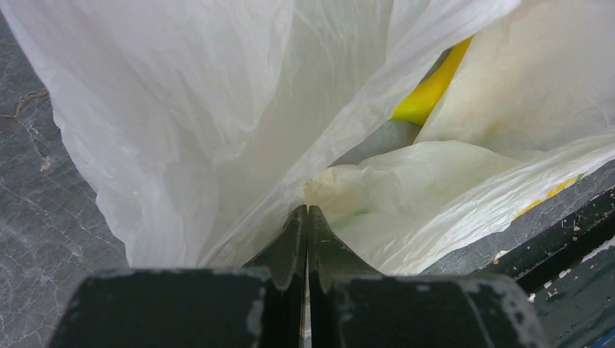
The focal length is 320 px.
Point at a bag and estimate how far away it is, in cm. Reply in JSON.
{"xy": [518, 133], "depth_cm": 17.9}
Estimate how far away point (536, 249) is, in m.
0.220
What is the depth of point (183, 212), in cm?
15.6
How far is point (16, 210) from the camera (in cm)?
14.4
